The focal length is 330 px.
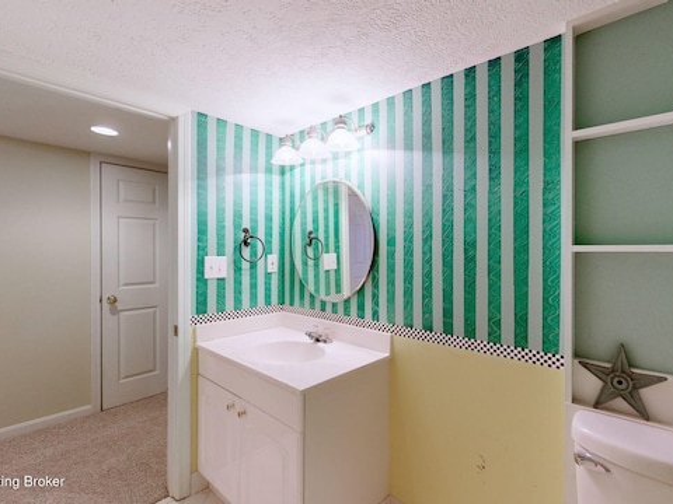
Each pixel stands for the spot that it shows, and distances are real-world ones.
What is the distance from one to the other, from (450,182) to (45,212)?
288cm

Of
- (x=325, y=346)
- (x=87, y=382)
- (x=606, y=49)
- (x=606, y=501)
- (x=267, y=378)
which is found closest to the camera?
(x=606, y=501)

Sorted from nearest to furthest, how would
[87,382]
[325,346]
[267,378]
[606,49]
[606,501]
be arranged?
[606,501] < [606,49] < [267,378] < [325,346] < [87,382]

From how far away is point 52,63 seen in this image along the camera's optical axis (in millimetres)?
1551

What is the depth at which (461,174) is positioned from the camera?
1366 mm

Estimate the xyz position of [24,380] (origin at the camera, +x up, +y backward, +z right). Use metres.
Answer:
(-0.90, -2.66, -2.14)

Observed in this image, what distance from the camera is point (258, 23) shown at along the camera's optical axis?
46.2 inches

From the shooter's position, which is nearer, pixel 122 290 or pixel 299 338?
pixel 299 338

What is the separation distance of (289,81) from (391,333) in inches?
50.1

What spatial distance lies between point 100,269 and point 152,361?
2.95 feet

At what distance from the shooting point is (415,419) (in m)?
1.51

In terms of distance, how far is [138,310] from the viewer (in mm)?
3094

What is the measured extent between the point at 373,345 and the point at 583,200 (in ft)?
3.69

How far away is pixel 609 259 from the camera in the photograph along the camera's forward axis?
3.30ft

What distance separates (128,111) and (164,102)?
170 millimetres

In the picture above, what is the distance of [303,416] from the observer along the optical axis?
1273 millimetres

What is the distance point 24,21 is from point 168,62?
412mm

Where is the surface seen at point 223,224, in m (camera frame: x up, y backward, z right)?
(0.16, -2.04, -0.63)

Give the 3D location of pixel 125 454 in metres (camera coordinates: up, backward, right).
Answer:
(-1.27, -2.30, -1.29)

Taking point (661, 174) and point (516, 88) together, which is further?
point (516, 88)

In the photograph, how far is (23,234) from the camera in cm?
265

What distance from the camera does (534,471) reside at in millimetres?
1133

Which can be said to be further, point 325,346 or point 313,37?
point 325,346
